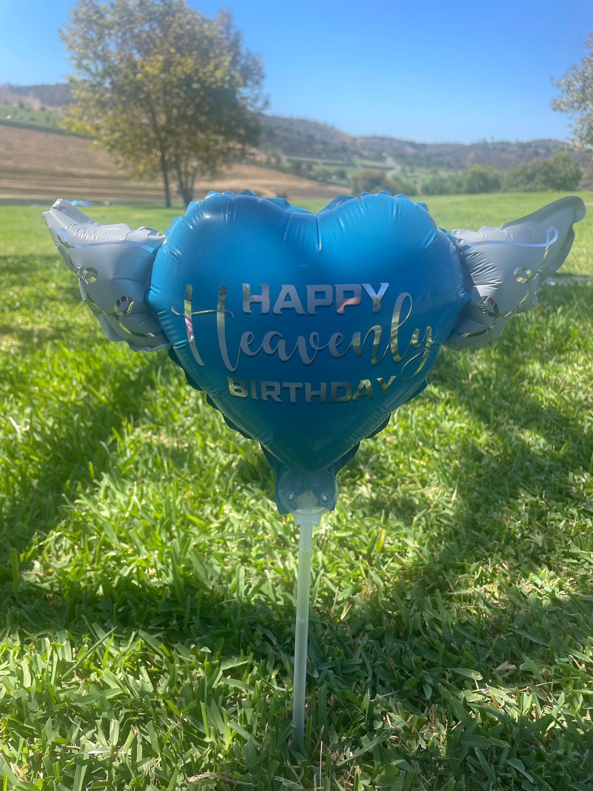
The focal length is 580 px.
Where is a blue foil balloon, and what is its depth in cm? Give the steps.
Position in the image: (306, 314)
Endpoints: (149, 304), (455, 321)
Apparent size = √((455 - 149)² + (321 - 304)²) = 306 px
Real size ≈ 19.8 cm
Depth = focal length · real size / apparent size = 580 · 19.8 / 306 = 37.5 cm
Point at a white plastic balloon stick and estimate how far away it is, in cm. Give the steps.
Position in the image: (306, 516)
Endpoints: (296, 746), (308, 473)
Apparent size = √((308 - 296)² + (746 - 473)²) = 273 px
Real size ≈ 20.6 cm
Depth = focal length · real size / apparent size = 580 · 20.6 / 273 = 43.8 cm
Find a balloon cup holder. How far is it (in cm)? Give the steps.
Position in the image: (307, 494)
Endpoints: (278, 495), (337, 493)
Apparent size = √((337 - 278)² + (495 - 493)²) = 59 px
Real size ≈ 4.5 cm
Depth = focal length · real size / apparent size = 580 · 4.5 / 59 = 44.2 cm
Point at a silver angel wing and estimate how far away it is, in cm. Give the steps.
Position in the image: (511, 267)
Endpoints: (447, 345), (571, 196)
Apparent size = √((571 - 447)² + (345 - 196)²) = 194 px
Real size ≈ 13.8 cm
Depth = focal length · real size / apparent size = 580 · 13.8 / 194 = 41.3 cm
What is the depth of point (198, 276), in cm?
37.4
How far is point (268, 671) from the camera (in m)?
0.575
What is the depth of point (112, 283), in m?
0.410
